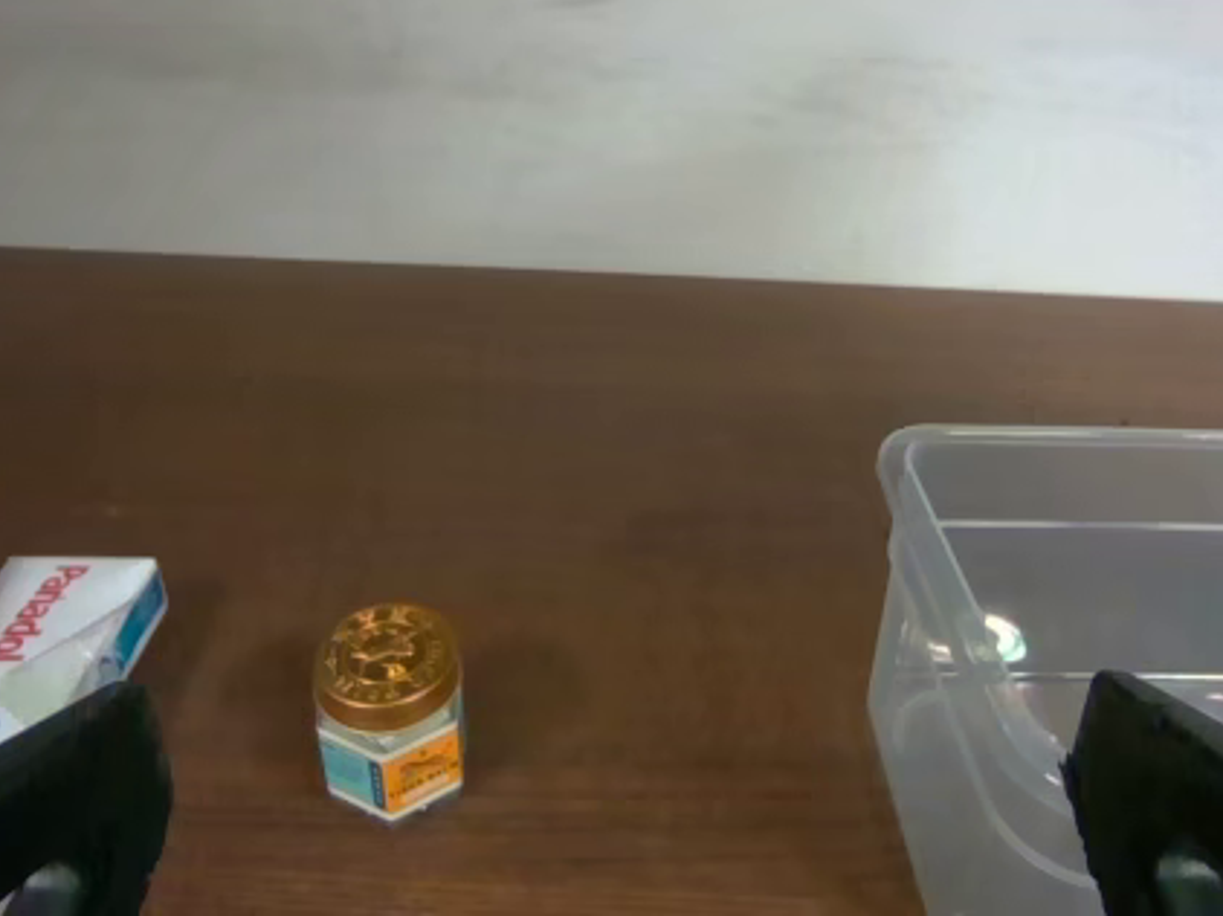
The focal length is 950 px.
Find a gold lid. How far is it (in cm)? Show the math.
Position in the image: (383, 685)
Endpoints: (317, 668), (459, 668)
Size in the image = 459 - 317 = 142 px
Physical size ≈ 3.9 cm
Distance = focal length · physical size / size in the image = 950 · 3.9 / 142 = 26.1 cm
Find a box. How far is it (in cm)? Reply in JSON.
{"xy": [50, 642], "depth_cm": 28.2}
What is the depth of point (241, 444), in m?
0.436
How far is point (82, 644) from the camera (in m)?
0.283
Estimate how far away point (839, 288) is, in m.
0.628
